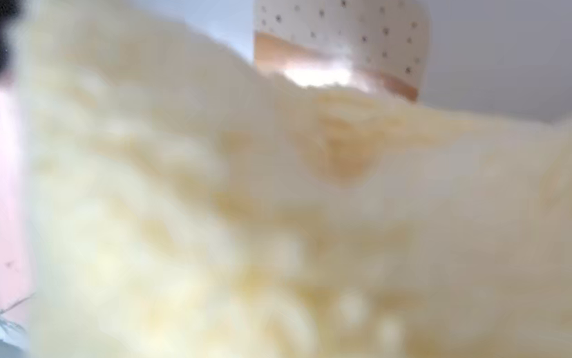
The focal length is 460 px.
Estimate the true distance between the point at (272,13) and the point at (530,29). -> approximately 0.051 m
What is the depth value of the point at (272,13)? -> approximately 0.101 m
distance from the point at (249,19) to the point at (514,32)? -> approximately 0.053 m
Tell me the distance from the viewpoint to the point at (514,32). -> approximately 0.078 m
